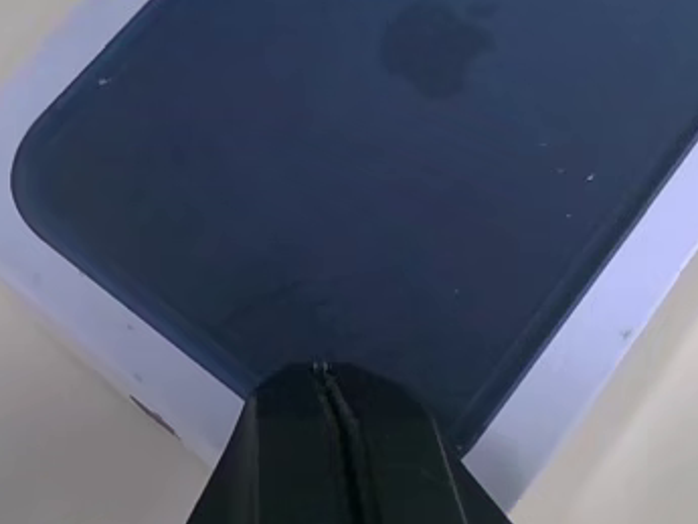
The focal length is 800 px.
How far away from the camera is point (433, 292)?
102 mm

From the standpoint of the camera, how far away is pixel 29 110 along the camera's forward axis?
4.14 inches

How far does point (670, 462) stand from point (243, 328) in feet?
0.223

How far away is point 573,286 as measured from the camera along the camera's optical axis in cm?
10.3

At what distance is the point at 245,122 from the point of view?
10.9 centimetres

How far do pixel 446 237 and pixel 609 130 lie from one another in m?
0.028

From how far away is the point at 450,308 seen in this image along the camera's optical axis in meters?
0.101

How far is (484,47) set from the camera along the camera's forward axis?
11.7 cm

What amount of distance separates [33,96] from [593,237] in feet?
0.250

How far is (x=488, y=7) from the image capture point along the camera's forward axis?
0.120 m

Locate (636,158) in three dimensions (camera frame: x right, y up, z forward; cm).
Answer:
(3.7, 1.3, 11.2)

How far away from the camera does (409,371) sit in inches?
3.86

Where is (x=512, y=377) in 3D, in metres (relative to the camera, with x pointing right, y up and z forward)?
(0.019, -0.014, 0.098)

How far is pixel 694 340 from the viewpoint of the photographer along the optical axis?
12.7cm

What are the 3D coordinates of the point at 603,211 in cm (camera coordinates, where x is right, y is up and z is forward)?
(3.2, 0.6, 10.8)

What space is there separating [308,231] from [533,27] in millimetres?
45

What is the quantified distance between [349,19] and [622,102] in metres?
0.039
